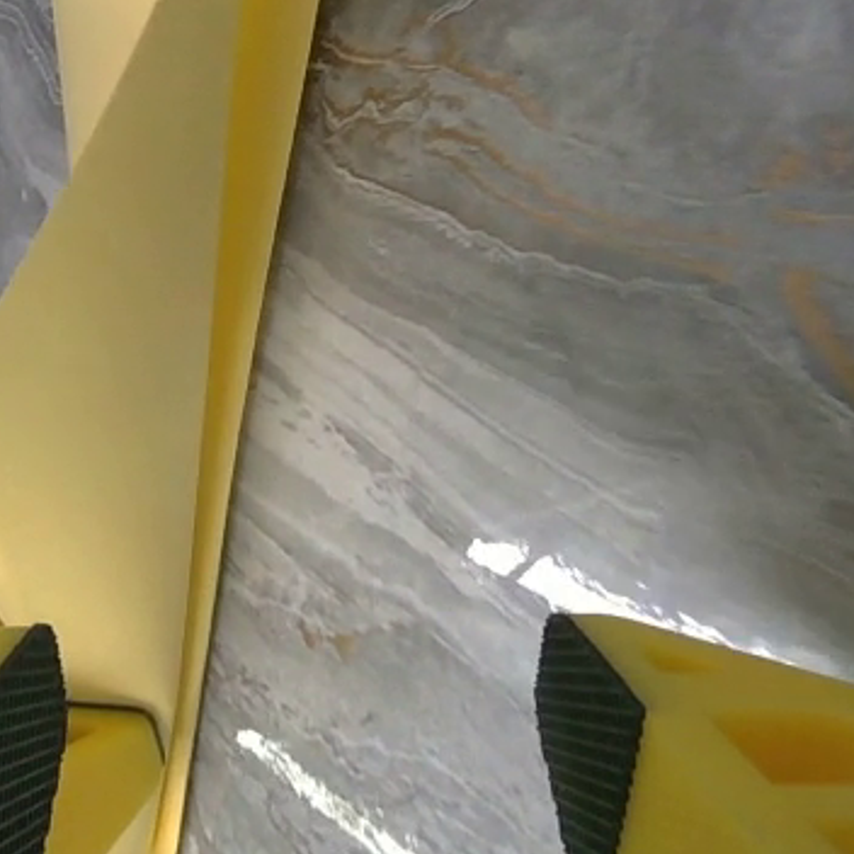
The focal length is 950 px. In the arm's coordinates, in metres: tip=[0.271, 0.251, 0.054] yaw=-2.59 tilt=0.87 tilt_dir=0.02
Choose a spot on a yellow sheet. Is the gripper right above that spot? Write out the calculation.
Yellow sheet: pixel (73, 452)
Going straight down, the gripper lands at: (532, 564)
Offset right in the picture ≈ -0.049 m
Offset up in the picture ≈ 0.015 m
Picture right, in the arm's axes = (cos(yaw), sin(yaw)) = (cos(-2.59), sin(-2.59)) = (-0.852, -0.524)
Picture up, in the arm's axes = (-sin(yaw), cos(yaw)) = (0.524, -0.852)
Move = offset right × picture right + offset up × picture up = -0.049 × (-0.852, -0.524) + 0.015 × (0.524, -0.852) = (0.050, 0.013) m
Goal = tip + move = (0.271, 0.251) + (0.050, 0.013) = (0.321, 0.264) m
Distance to move = √(0.050² + 0.013²) = 0.052 m
Lined up (within 0.02 m)? 0.052 ≥ 0.02, so no
